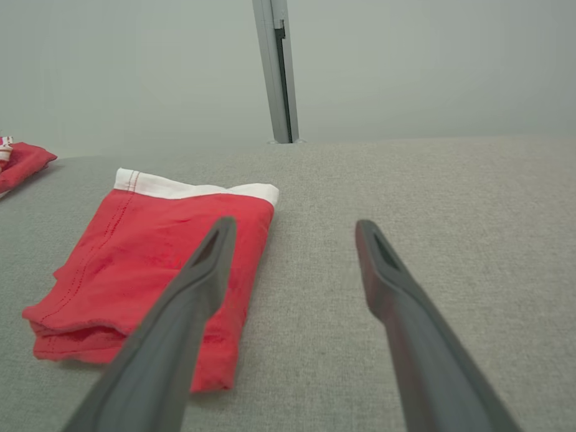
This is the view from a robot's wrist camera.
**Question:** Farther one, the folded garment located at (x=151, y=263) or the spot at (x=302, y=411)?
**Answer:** folded garment located at (x=151, y=263)

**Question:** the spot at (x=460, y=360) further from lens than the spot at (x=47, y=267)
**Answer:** No

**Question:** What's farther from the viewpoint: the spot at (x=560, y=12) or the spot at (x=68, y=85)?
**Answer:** spot at (x=68, y=85)

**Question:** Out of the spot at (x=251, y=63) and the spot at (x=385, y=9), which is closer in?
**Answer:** spot at (x=385, y=9)

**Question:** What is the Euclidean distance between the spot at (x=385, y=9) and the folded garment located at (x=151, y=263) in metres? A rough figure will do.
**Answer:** 0.61

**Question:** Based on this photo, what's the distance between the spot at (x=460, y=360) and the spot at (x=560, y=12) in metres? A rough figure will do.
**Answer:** 0.75

